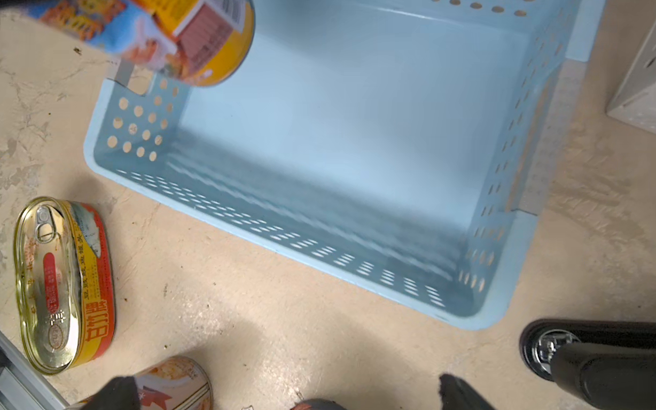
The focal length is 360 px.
Which one is more distant from the lens: pixel column 291, row 213 or pixel column 565, row 95? -> Pixel column 291, row 213
Depth reading at pixel column 294, row 49? Roughly is fine. -> 32 cm
closest to cam between pixel column 604, row 311 and pixel column 202, row 334? -> Pixel column 604, row 311
How much distance lies between pixel column 257, row 316 and pixel column 565, row 95, point to point? Roughly is fine. -> 26 cm
Is pixel column 71, row 306 at less than 21 cm from the camera? Answer yes or no. -> No
Give the depth of pixel column 257, row 316 relative to the camera. Roughly is fine. -> 31 cm
Give an estimate of the distance between pixel column 71, row 306 and pixel column 291, row 213. Roughly is fine. -> 21 cm
